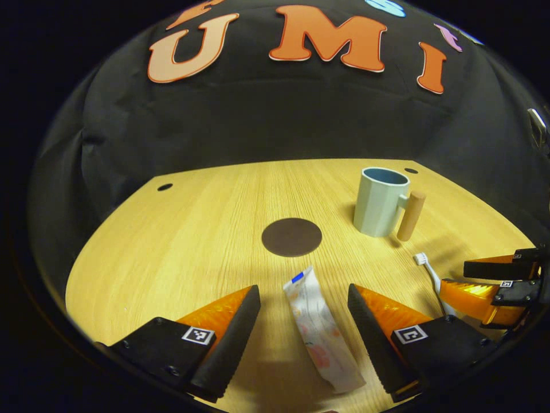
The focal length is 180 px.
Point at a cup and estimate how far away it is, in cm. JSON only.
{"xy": [385, 184], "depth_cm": 22.1}
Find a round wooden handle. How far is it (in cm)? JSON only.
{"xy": [415, 202], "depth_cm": 19.6}
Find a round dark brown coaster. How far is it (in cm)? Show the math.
Position in the image: (291, 236)
Endpoints: (262, 237), (321, 237)
Size in pixels = 321 − 262 = 59 px
True size ≈ 8.9 cm
Distance = focal length × true size / size in pixels = 180 × 8.9 / 59 = 27.2 cm
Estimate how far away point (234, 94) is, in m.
0.427
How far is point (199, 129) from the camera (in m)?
0.469
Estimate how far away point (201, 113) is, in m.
0.437
